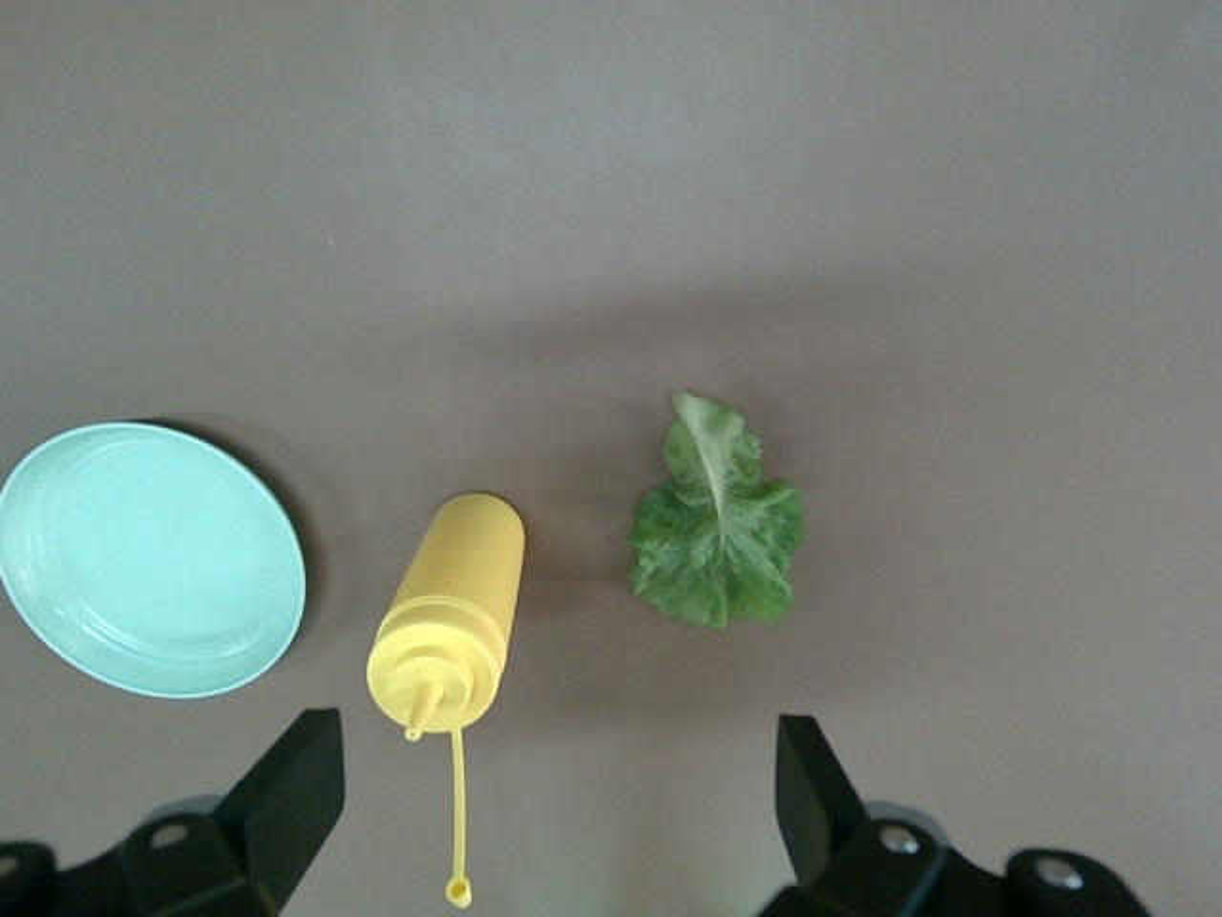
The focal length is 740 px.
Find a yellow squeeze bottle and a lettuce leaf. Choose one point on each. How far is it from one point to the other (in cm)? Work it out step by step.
Yellow squeeze bottle: pixel (440, 654), depth ≈ 33.2 cm
Lettuce leaf: pixel (715, 535), depth ≈ 48.4 cm
Offset across the image ≈ 14.9 cm
Depth offset = 48.4 − 33.2 = 15.2 cm
Distance = √(offset across the image² + depth offset²) = √(14.9² + 15.2²) = 21.3 cm
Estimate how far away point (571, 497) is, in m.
0.49
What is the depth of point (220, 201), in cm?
42.9
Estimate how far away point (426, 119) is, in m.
0.41
